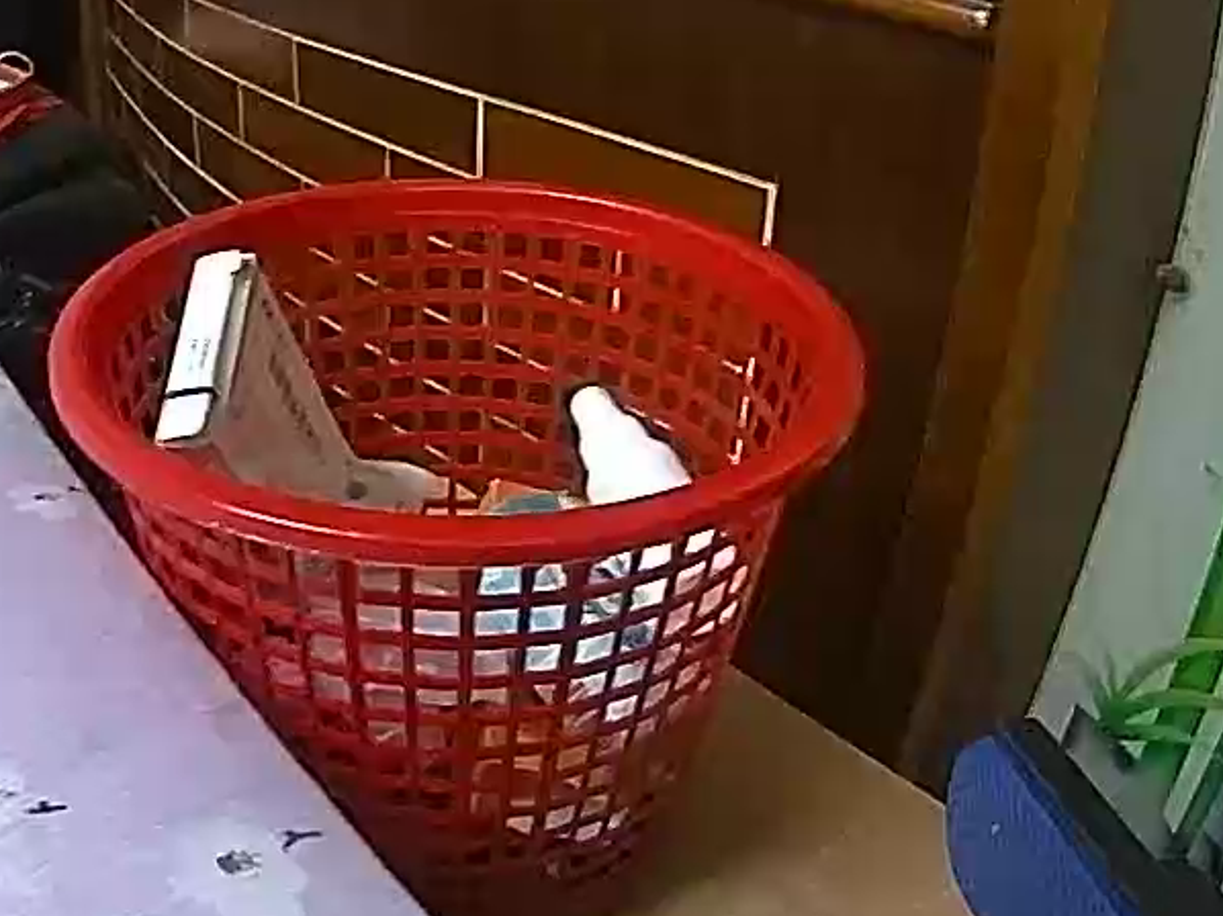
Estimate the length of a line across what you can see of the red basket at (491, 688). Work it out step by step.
True size ≈ 19.3 cm
Edges: (60, 321), (733, 654)
Size in pixels = sqrt((733 - 60)^2 + (654 - 321)^2) = 751 px
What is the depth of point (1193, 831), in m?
0.615
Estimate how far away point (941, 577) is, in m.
0.581
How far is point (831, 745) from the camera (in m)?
0.429
